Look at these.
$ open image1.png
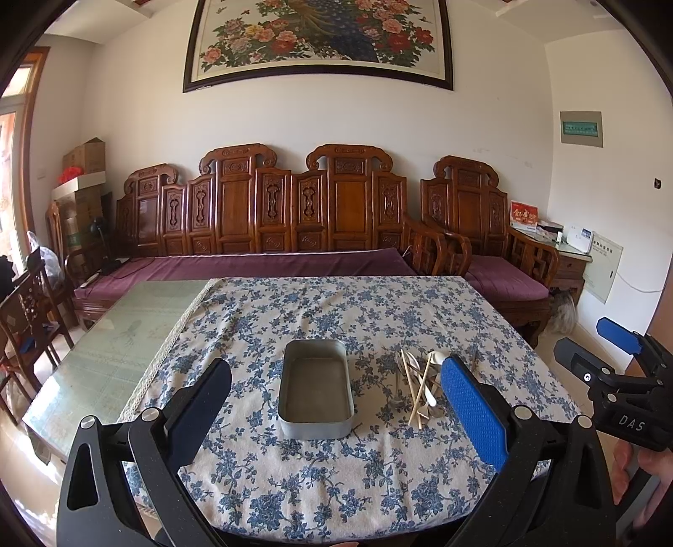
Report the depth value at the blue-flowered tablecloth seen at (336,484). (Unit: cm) 30 centimeters
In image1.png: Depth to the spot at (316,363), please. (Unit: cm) 54 centimeters
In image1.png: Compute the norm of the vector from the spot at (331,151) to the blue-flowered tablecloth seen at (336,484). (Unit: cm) 156 centimeters
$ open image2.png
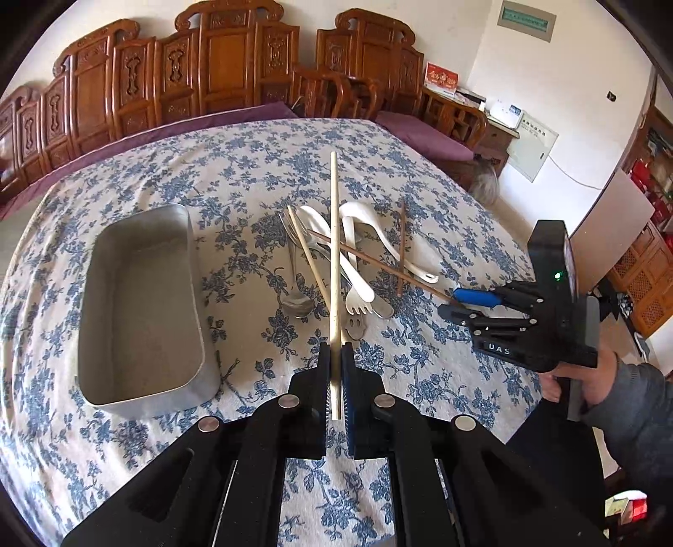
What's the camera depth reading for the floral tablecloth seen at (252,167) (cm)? 40 centimeters
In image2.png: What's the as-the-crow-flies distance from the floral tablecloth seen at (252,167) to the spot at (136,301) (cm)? 30 centimeters
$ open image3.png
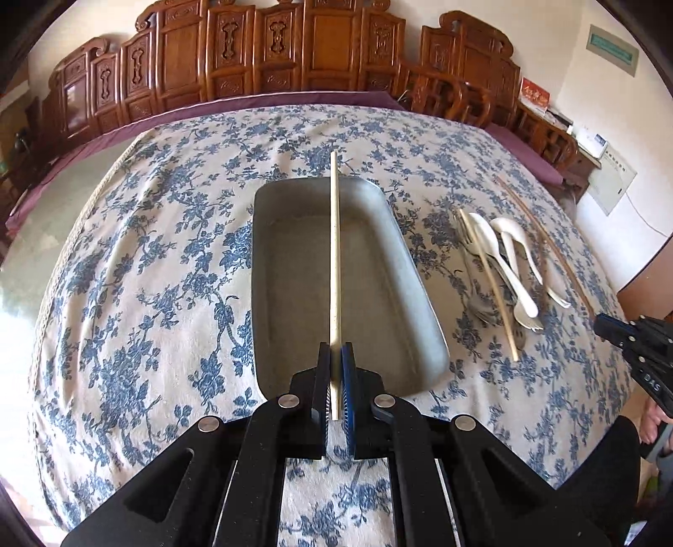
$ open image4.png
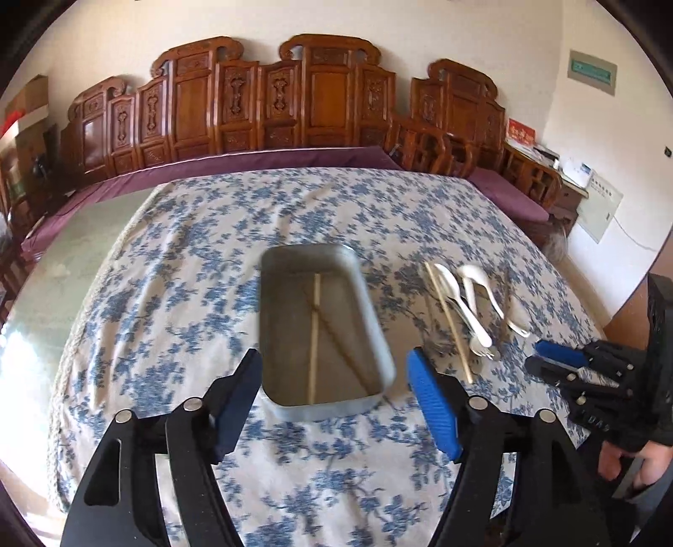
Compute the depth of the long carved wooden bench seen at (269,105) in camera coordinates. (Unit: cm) 102 centimeters
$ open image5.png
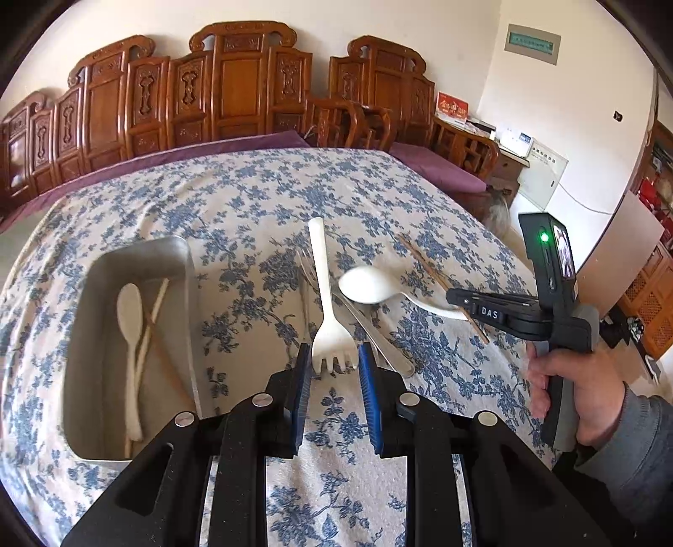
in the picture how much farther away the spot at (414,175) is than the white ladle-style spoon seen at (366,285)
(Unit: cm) 35 centimeters
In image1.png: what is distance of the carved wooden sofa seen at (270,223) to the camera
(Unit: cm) 150 centimeters
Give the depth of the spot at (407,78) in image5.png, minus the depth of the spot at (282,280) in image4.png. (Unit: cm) 76 centimeters
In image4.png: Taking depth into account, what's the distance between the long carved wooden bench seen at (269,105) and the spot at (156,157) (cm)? 67 centimeters
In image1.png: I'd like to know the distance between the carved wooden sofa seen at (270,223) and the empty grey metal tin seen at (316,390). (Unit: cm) 123 centimeters
